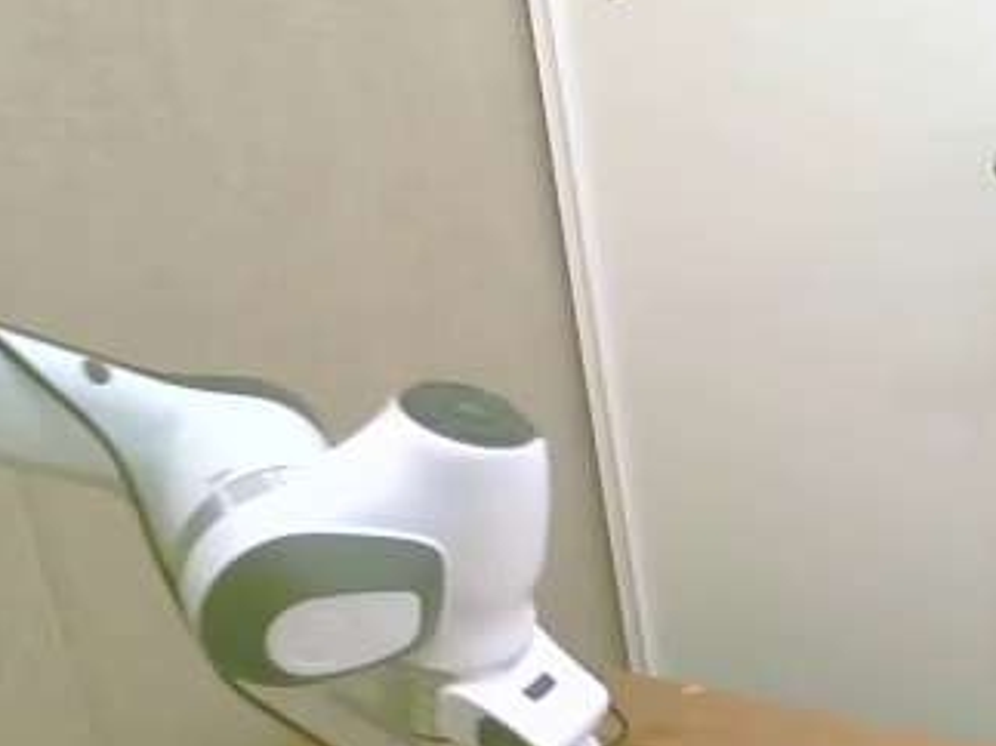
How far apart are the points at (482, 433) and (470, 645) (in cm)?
11.6
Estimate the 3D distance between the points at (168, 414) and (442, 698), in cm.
19.4
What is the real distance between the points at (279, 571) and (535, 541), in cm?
13.3
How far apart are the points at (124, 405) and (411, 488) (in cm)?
14.5
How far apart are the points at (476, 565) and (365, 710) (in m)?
0.161
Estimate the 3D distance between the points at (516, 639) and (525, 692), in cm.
2.8
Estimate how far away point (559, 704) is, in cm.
63.9
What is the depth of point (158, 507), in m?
0.579
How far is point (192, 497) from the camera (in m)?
0.561
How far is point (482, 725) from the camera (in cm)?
62.5
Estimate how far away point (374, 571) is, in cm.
54.1
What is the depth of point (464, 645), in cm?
61.3
